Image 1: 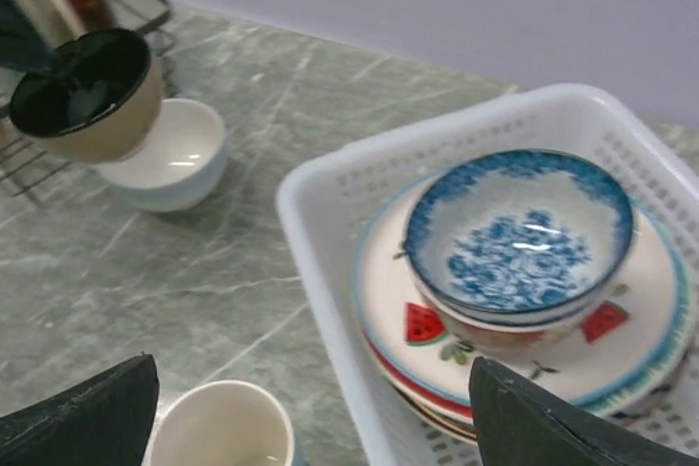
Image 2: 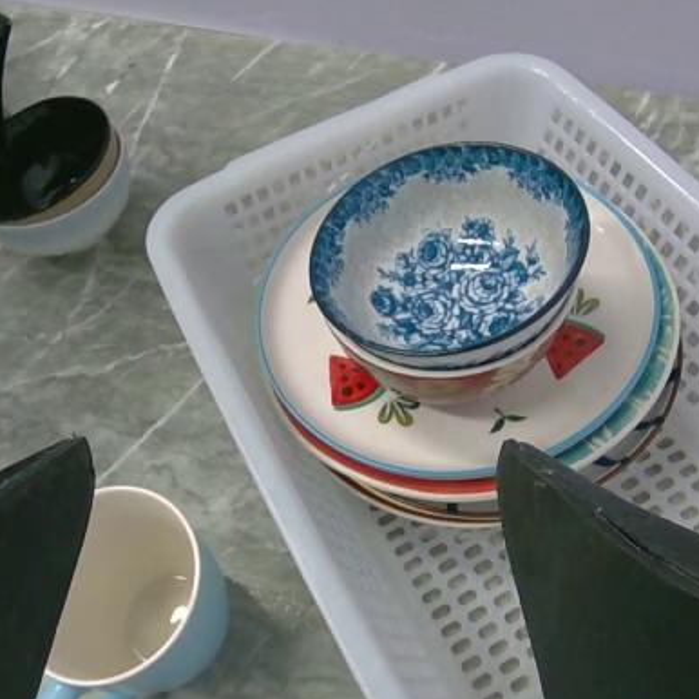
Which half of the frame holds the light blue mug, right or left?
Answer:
Left
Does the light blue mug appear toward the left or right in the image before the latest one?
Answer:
Left
